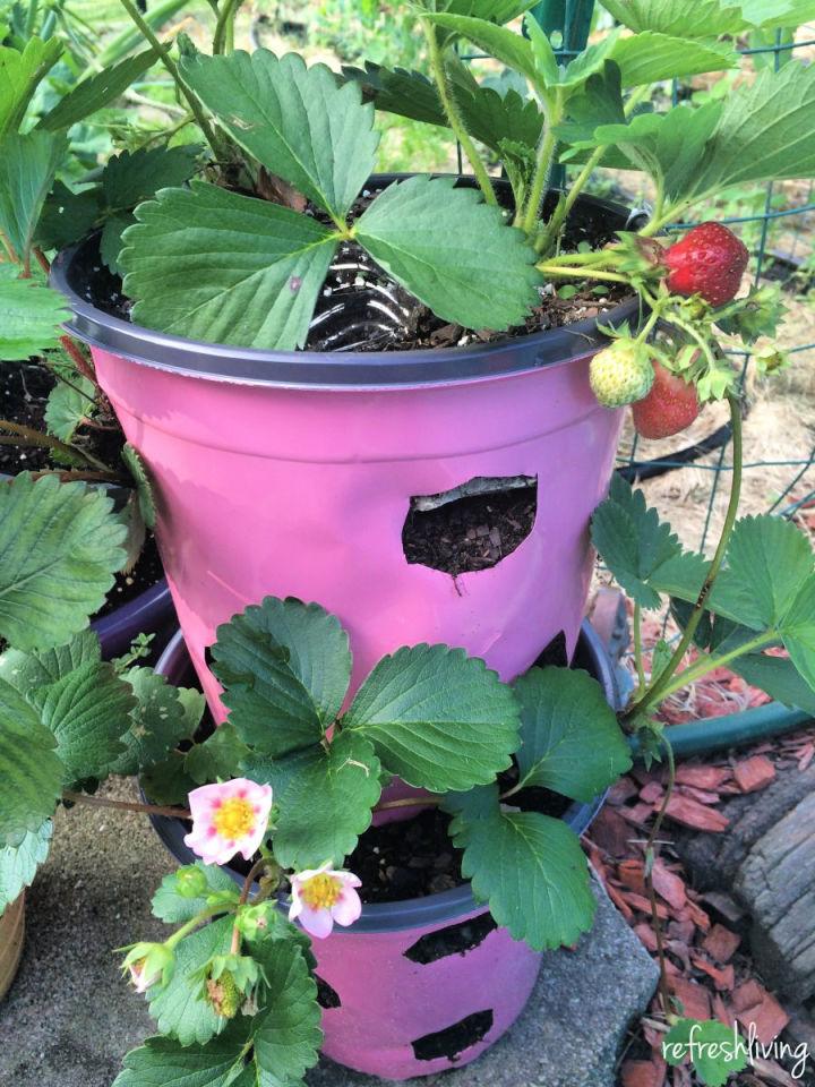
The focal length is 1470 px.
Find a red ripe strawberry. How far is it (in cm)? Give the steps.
Position in the image: (706, 264)
Endpoints: (668, 276), (747, 251)
Apparent span = sqrt((747 - 668)**2 + (276 - 251)**2) = 83 px
Physical span ~ 3.4 cm
Distance from the camera = focal length * physical span / apparent span = 1470 * 3.4 / 83 = 60.2 cm
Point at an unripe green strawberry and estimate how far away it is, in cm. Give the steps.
Position in the image: (620, 374)
Endpoints: (602, 404), (640, 344)
Apparent span = sqrt((640 - 602)**2 + (404 - 344)**2) = 71 px
Physical span ~ 2.8 cm
Distance from the camera = focal length * physical span / apparent span = 1470 * 2.8 / 71 = 58.0 cm
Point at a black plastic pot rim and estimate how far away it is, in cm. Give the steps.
Position in the image: (336, 364)
Endpoints: (69, 332), (635, 318)
Apparent span = sqrt((635 - 69)**2 + (332 - 318)**2) = 566 px
Physical span ~ 22.3 cm
Distance from the camera = focal length * physical span / apparent span = 1470 * 22.3 / 566 = 57.9 cm
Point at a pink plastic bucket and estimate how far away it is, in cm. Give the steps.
Position in the image: (361, 472)
Endpoints: (126, 431), (592, 508)
Apparent span = sqrt((592 - 126)**2 + (508 - 431)**2) = 472 px
Physical span ~ 20.2 cm
Distance from the camera = focal length * physical span / apparent span = 1470 * 20.2 / 472 = 62.9 cm
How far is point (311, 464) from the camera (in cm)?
60.6
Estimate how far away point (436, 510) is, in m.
0.65
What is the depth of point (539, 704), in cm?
71.1
